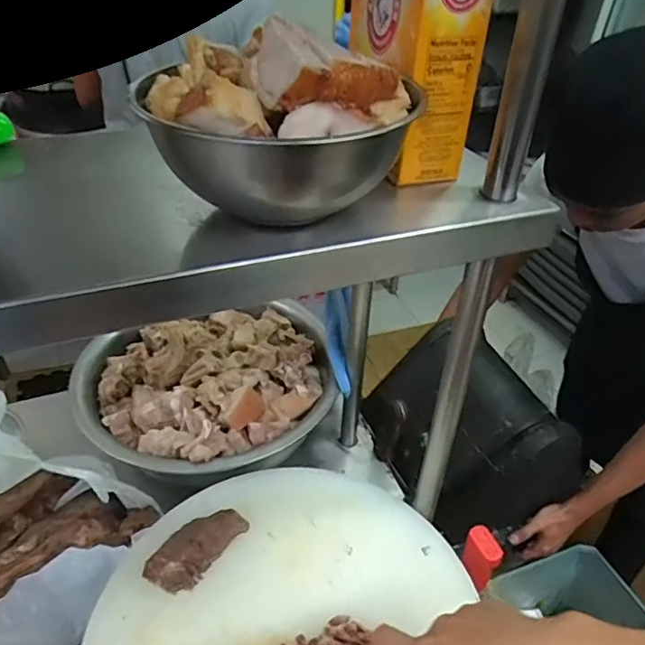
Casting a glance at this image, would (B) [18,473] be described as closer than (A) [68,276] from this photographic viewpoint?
No

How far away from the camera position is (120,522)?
2.144ft

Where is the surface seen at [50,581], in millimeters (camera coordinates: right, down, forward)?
(-281, 267, 562)

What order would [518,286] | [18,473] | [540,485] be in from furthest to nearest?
[518,286] → [540,485] → [18,473]

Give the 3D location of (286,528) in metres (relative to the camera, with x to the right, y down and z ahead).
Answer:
(-0.038, 0.218, 0.574)

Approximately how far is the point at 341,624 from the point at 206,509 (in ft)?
0.626

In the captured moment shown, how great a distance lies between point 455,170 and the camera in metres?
0.398

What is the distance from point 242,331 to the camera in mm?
839

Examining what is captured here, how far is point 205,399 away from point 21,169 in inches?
13.91

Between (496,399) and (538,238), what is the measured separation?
1.721 feet

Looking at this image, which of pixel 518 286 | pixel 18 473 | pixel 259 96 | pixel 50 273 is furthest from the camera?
pixel 518 286

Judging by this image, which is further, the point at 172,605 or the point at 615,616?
the point at 615,616

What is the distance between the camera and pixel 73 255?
484 millimetres

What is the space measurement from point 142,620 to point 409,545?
268 mm

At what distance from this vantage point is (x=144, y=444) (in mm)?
667

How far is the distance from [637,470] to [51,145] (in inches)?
36.06

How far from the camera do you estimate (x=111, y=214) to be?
0.490 metres

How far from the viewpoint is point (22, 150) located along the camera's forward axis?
44.6 cm

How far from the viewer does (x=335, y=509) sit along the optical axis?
1.941 ft

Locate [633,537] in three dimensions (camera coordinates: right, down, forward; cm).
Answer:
(78.7, 54.3, 136.7)

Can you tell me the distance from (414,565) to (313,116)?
0.453m

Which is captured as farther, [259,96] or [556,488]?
[556,488]

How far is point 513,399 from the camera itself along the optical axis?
864 millimetres
